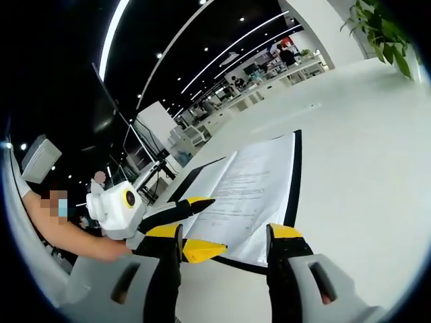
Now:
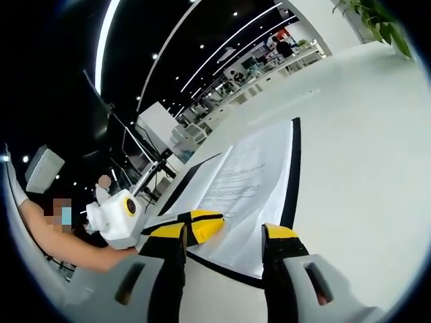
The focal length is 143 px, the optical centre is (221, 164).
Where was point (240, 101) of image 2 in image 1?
[240, 107]
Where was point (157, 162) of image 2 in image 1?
[158, 162]
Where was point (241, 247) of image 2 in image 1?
[250, 241]
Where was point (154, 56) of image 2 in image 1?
[158, 56]
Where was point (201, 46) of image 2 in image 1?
[205, 48]
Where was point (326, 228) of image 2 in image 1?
[322, 225]
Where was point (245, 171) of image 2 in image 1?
[250, 176]
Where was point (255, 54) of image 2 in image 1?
[258, 61]
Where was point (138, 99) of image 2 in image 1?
[139, 97]
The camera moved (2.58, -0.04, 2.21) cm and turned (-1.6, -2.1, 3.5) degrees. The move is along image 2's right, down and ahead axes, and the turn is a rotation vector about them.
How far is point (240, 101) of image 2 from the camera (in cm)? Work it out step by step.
Match in image 1: (240, 107)
Lens distortion: too large to triangulate
Depth ≈ 291.2 cm
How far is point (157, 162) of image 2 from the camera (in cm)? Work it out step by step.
Match in image 1: (158, 162)
Lens distortion: too large to triangulate
Depth ≈ 66.4 cm
